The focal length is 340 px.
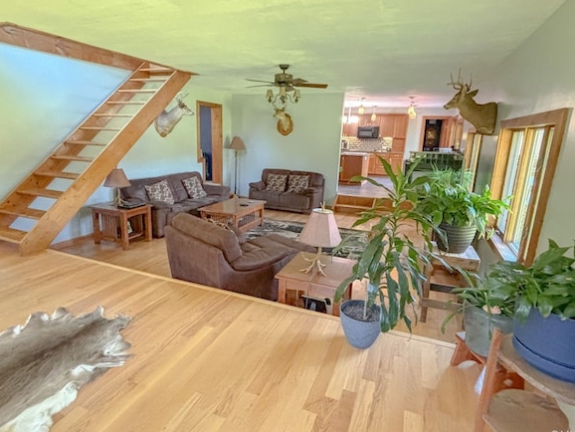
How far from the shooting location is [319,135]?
7.21 metres

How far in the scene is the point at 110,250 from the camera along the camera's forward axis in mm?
4348

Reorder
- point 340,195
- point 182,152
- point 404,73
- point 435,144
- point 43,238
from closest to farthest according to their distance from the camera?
point 43,238 < point 404,73 < point 182,152 < point 340,195 < point 435,144

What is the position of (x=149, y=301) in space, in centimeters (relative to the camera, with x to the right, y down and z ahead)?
(-108, 66, 261)

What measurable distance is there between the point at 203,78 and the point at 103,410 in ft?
16.2

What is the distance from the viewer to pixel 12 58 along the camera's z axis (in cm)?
353

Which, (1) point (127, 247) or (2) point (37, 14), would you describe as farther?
(1) point (127, 247)

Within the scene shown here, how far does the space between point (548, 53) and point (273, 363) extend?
8.58ft

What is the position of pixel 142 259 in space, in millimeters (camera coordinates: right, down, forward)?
(-1798, 535, 4142)

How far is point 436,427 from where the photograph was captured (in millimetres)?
1623

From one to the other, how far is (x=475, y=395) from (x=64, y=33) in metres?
4.05

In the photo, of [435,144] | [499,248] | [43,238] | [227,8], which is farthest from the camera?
[435,144]

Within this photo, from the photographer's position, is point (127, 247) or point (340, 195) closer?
point (127, 247)

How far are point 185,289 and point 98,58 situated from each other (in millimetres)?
3483

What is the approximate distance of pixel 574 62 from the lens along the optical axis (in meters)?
1.80

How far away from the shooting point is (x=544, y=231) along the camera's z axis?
2.00 meters

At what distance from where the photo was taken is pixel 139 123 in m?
4.03

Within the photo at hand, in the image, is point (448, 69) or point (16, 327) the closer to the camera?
point (16, 327)

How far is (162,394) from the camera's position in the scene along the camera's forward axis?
1.72m

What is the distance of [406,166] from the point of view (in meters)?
7.43

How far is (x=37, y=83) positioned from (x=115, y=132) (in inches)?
38.3

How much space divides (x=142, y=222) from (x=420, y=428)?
4.37 meters

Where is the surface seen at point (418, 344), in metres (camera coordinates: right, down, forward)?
(0.84, 0.83, 2.22)
